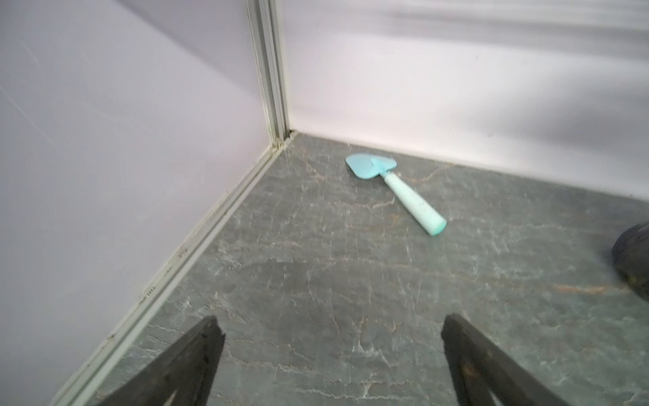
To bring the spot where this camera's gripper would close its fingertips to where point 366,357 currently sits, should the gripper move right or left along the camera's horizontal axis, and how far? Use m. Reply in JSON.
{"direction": "right", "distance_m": 0.036}

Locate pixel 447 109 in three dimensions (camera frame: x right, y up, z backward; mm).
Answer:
(205, 146, -392)

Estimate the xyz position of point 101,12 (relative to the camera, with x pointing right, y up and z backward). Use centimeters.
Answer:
(-20.0, 15.5, -20.1)

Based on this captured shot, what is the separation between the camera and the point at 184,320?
230 mm

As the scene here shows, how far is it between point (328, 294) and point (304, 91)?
14.28 inches

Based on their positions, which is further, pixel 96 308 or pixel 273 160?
pixel 273 160

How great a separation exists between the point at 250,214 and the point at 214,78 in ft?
0.629

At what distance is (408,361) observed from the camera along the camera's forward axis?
0.208m

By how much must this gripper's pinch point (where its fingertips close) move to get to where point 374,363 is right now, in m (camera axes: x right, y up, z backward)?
(0.043, -0.088, -0.111)

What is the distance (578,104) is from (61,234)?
64.3 cm

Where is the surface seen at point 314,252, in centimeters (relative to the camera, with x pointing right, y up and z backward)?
(-1.5, -6.1, -28.4)

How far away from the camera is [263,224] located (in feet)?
1.031

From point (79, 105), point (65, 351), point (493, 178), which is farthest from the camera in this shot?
point (493, 178)

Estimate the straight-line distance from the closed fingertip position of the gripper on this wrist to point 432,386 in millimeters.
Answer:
167

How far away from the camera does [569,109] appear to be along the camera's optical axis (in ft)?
1.123

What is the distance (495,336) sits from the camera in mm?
221

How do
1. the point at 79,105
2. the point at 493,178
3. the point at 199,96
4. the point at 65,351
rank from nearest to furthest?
the point at 79,105
the point at 65,351
the point at 199,96
the point at 493,178

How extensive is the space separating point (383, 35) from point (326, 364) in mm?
417

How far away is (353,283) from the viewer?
25.7cm

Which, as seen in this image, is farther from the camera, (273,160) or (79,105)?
(273,160)

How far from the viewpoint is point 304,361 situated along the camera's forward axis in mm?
208

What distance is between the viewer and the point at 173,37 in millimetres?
263

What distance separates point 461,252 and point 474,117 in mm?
234

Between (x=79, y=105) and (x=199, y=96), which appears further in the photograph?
(x=199, y=96)

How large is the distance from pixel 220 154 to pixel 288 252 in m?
0.195

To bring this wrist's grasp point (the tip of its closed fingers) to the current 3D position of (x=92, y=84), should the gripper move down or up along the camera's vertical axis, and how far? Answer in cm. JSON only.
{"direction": "up", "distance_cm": 14.7}

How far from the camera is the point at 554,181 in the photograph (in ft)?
1.231
